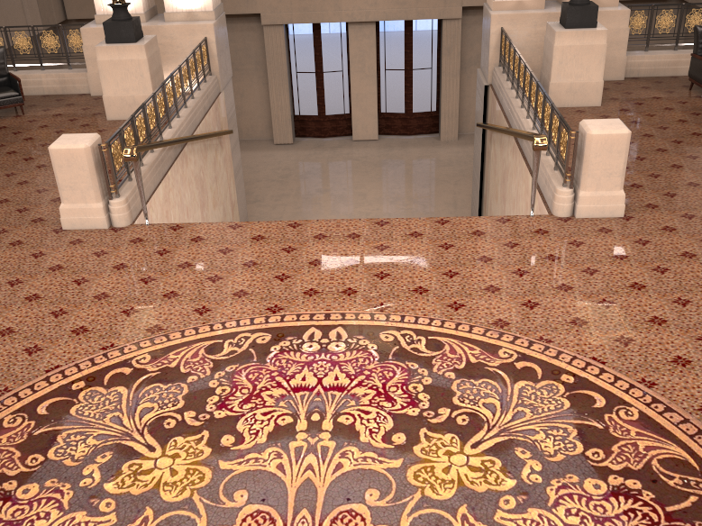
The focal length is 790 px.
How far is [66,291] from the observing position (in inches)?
258

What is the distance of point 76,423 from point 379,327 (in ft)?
7.26

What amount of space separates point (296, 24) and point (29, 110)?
850 cm

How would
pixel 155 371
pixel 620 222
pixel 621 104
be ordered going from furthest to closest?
1. pixel 621 104
2. pixel 620 222
3. pixel 155 371

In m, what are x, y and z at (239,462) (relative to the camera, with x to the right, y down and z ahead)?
(-0.65, 1.16, 4.53)

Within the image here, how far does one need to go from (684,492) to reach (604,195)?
3757mm

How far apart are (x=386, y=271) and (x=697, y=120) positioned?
5.55m

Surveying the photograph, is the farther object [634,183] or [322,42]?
[322,42]

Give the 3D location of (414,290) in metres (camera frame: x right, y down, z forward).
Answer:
(0.51, 0.22, 6.33)

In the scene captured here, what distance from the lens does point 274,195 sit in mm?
16589

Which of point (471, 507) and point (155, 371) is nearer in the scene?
point (471, 507)

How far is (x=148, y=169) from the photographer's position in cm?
847

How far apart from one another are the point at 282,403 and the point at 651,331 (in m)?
2.69

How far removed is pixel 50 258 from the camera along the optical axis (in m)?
7.15

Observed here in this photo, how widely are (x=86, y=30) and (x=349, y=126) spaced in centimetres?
876

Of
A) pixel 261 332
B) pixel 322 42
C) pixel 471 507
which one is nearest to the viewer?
pixel 471 507

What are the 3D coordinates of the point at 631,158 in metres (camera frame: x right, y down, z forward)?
(3.08, -1.13, 8.88)

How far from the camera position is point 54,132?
34.9ft

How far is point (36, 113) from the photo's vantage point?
11.6 m

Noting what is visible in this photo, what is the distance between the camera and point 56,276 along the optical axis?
6.80 meters

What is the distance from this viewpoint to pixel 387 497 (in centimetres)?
421

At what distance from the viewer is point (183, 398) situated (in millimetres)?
5130

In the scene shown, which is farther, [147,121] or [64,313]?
[147,121]
